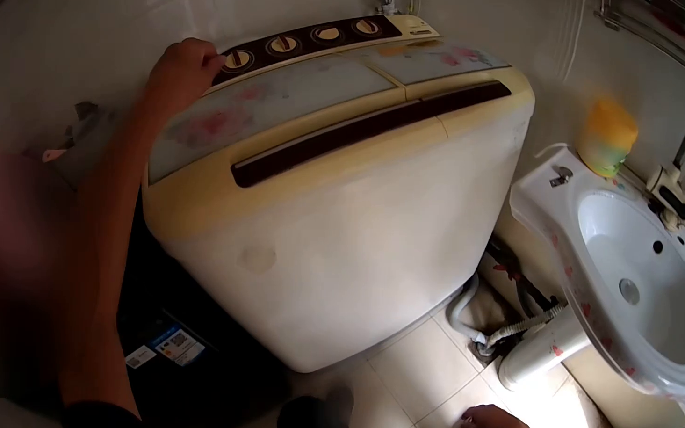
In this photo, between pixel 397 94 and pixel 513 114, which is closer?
pixel 397 94

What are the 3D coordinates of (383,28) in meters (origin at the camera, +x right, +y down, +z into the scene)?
(0.111, -0.496, 0.643)

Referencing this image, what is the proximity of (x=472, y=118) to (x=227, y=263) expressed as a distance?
43.4cm

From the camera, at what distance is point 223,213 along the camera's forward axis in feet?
1.083

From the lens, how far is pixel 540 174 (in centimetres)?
41.9

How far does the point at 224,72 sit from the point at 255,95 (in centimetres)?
17.5

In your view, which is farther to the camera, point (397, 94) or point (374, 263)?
point (374, 263)

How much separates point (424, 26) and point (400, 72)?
0.386 meters

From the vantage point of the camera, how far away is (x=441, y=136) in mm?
400

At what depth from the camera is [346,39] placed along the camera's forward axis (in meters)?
0.618

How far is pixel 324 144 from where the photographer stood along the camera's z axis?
36.6 centimetres

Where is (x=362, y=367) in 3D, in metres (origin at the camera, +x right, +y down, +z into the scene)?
(0.074, 0.558, 0.938)

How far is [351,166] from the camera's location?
37.3cm

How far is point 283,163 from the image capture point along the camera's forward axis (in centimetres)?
34.8

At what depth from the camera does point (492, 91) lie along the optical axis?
17.74 inches

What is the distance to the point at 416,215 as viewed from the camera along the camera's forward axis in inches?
18.85

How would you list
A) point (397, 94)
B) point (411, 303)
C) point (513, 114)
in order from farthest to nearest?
point (411, 303) > point (513, 114) > point (397, 94)

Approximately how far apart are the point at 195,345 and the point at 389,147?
0.452 m

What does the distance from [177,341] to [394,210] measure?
0.415 meters

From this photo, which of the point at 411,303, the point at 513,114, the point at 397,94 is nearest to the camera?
the point at 397,94

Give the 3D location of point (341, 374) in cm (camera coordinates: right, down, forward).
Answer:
(-0.3, 58.3, 93.4)

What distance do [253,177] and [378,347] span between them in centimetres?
86.6
